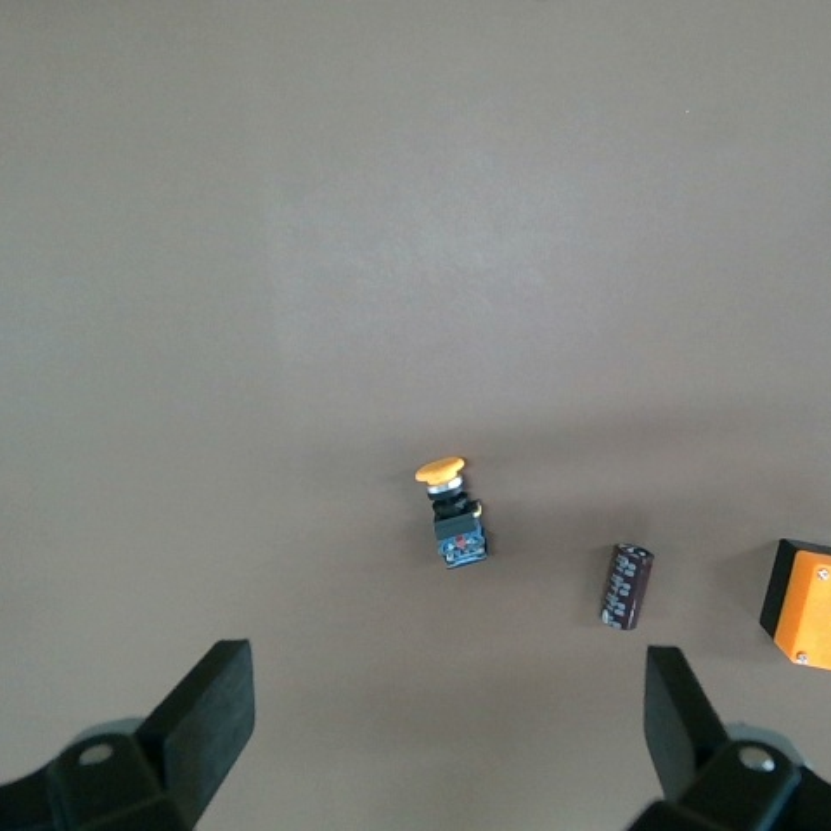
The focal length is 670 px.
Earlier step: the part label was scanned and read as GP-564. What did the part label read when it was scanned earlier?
GP-564

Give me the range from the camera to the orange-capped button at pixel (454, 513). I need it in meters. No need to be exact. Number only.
0.51

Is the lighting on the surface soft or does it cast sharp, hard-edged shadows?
The lighting is soft, with only faint, blurry shadows around the objects.

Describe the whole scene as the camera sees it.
A few small parts lie on a plain grey surface: a push button with a yellow-orange cap and a blue base, a dark component with pale markings, and an orange and black item cut off by the right edge. Two black gripper fingers reach in from the bottom corners, and most of the surface is empty.

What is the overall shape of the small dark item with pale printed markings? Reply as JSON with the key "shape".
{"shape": "cylinder"}

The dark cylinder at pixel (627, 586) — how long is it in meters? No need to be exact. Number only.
0.07

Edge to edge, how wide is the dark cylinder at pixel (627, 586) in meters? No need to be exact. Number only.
0.03

